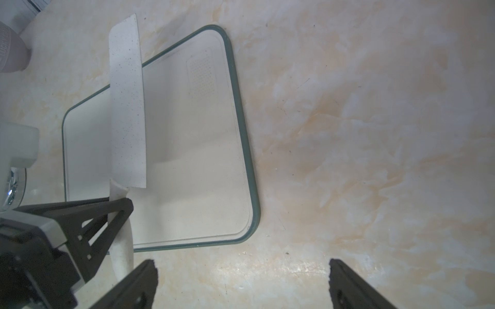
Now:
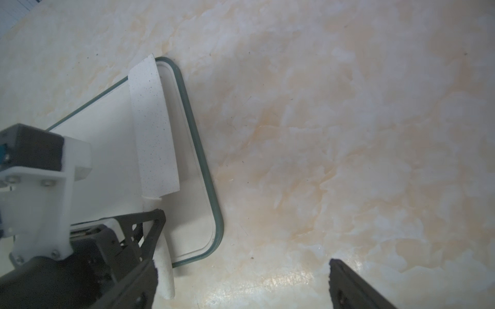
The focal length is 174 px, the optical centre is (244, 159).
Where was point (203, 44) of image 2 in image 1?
[260, 13]
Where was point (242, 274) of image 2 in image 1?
[274, 266]
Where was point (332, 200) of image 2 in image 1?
[393, 210]
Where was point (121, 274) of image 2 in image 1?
moved
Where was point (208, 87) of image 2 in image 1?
[260, 64]
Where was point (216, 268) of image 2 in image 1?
[248, 254]
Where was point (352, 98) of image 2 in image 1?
[442, 94]
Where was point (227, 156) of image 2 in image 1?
[272, 142]
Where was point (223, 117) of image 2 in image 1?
[273, 99]
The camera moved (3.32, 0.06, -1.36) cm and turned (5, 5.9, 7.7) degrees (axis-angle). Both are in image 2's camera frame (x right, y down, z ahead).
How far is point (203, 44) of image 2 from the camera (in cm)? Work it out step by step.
Same point in image 1: (260, 13)
Lens distortion: small, but non-square pixels can throw off triangulation
Estimated depth ≈ 25.0 cm
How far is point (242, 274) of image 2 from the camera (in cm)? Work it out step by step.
Same point in image 1: (274, 266)
Lens distortion: small, but non-square pixels can throw off triangulation
Estimated depth ≈ 20.3 cm
